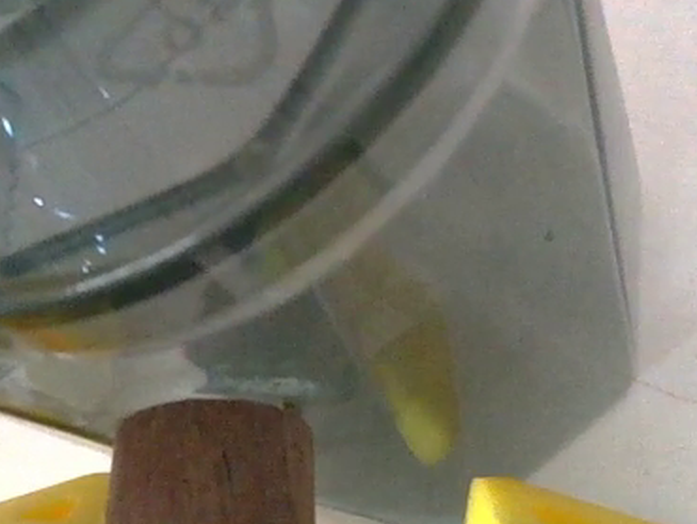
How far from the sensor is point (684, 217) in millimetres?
126

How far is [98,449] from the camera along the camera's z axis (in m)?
0.150

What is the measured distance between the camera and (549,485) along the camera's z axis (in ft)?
0.387

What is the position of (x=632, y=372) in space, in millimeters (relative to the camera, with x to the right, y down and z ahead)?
(44, 17, 120)

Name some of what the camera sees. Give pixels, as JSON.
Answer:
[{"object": "dripper", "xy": [164, 78]}, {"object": "grey carafe", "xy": [541, 304]}]

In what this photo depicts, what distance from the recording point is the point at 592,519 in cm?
8.0

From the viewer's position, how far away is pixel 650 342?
121 mm

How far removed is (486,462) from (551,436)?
0.035 ft

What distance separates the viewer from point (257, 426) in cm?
8.7

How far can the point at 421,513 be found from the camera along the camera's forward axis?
0.121m

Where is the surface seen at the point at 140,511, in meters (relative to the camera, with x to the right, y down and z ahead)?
(-0.022, 0.027, 0.078)

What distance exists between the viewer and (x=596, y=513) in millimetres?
82
